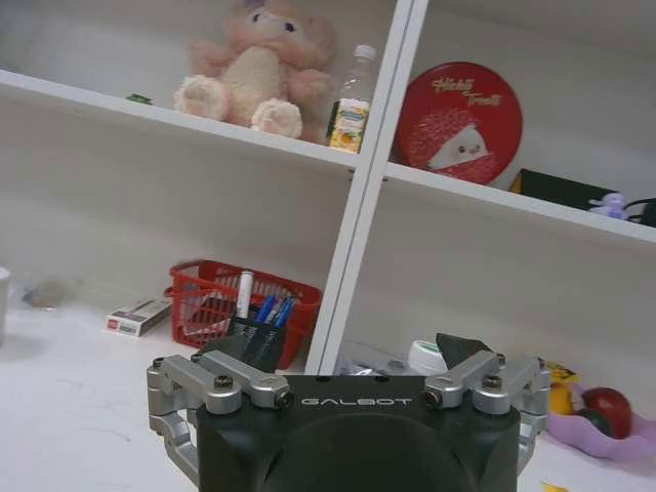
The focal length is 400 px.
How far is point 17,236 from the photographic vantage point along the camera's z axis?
2.718ft

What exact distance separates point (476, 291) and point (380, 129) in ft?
1.36

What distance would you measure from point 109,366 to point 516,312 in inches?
27.93

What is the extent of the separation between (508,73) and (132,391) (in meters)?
0.80

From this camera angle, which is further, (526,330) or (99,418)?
(526,330)

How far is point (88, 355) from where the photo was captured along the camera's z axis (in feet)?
1.78

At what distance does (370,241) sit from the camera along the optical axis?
2.582 ft

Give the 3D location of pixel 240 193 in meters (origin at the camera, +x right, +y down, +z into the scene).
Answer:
(-0.163, -0.112, 0.791)

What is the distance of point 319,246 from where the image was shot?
791mm

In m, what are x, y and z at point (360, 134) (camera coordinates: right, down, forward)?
(0.053, -0.165, 0.574)

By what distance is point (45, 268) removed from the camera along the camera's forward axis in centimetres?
82.9

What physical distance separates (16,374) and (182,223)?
40.4 cm

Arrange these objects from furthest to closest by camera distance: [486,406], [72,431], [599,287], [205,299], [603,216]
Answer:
[599,287] > [205,299] > [603,216] > [72,431] > [486,406]

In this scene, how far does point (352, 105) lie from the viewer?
57.2 centimetres

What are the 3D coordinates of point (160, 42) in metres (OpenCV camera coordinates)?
(-0.318, -0.405, 0.775)

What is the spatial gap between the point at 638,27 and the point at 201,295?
0.83 metres

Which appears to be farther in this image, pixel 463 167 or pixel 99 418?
pixel 463 167

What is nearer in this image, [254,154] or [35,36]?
[254,154]

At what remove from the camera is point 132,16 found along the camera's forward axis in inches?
30.52

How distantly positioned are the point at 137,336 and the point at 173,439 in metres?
0.54

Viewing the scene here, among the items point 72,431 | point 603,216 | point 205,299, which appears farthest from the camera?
point 205,299

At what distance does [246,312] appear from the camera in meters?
0.55

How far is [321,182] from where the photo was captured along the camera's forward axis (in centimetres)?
77.9
